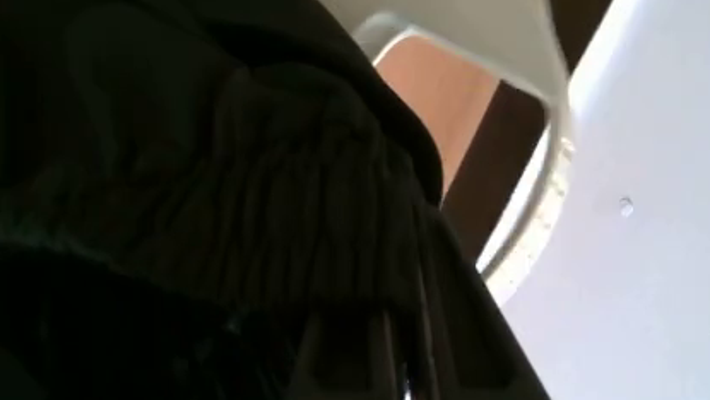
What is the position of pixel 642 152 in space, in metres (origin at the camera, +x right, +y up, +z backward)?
(0.255, 0.041, -0.496)

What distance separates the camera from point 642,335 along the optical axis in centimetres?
46.3

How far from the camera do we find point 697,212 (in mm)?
447

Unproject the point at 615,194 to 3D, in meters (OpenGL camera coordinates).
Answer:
(0.238, 0.005, -0.510)

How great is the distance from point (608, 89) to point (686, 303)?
0.213m

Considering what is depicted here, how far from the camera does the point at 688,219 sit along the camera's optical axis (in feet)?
1.483

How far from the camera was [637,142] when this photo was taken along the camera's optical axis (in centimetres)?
50.3

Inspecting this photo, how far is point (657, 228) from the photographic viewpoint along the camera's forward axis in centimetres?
47.1

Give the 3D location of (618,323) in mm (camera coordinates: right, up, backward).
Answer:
(232, -109, -482)

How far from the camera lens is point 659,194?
18.72 inches

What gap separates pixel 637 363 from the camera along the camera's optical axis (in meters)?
0.461

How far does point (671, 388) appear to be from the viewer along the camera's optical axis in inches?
17.13

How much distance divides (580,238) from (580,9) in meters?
0.233

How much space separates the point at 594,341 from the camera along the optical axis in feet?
1.632
